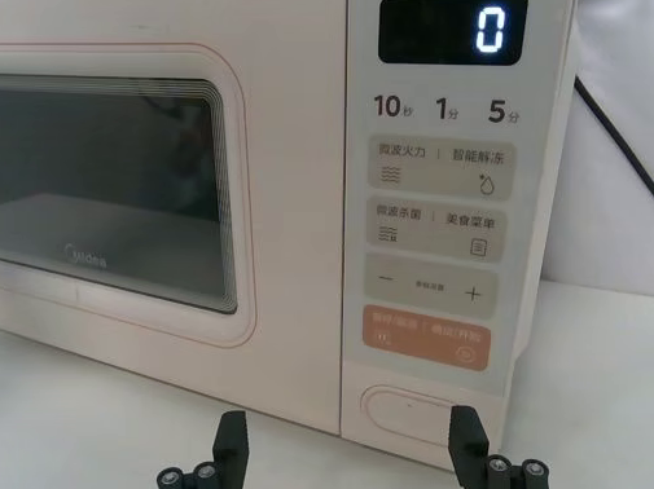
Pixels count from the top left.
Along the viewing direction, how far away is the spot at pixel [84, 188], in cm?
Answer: 29.5 centimetres
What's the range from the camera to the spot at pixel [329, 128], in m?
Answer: 0.215 metres
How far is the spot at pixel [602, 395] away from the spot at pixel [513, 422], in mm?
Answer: 71 millimetres
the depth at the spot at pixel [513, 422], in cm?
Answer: 30.8 centimetres
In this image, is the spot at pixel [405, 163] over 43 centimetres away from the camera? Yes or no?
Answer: no
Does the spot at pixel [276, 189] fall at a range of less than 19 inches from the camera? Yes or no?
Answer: yes
